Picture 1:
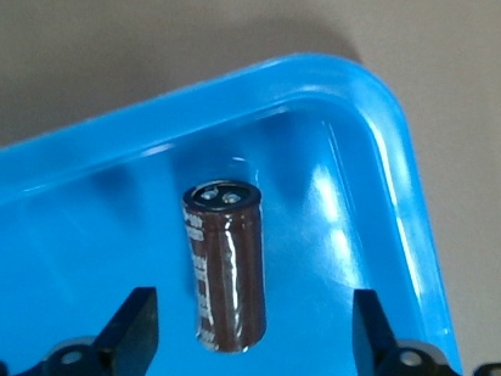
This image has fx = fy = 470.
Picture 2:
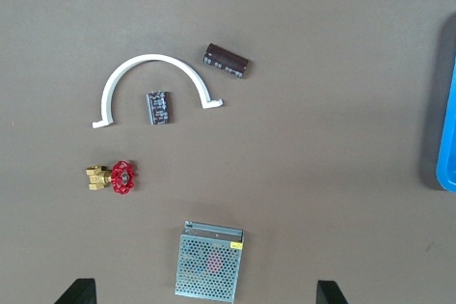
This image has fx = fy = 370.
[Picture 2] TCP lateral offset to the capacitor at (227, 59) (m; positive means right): 0.006
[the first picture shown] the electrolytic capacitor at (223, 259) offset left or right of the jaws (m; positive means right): -0.011
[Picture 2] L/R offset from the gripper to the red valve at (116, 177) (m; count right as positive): -0.164
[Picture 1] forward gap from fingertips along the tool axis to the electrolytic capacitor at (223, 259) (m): 0.008
